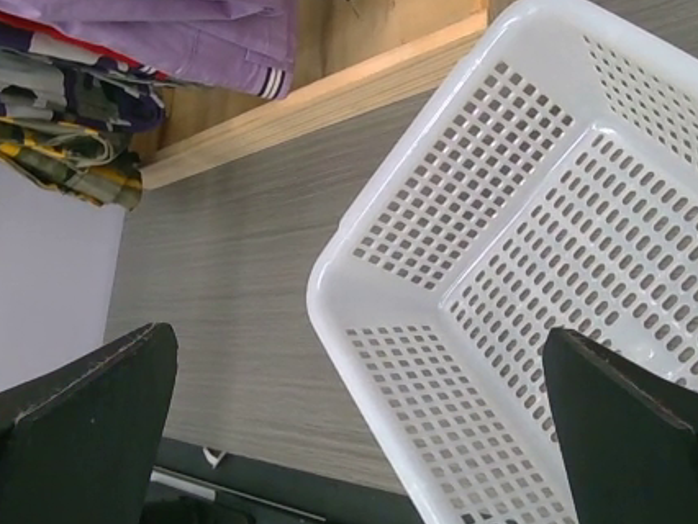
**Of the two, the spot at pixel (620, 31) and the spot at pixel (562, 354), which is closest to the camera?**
the spot at pixel (562, 354)

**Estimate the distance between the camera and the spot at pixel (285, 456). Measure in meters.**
0.597 m

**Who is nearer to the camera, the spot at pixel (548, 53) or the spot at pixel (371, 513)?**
the spot at pixel (548, 53)

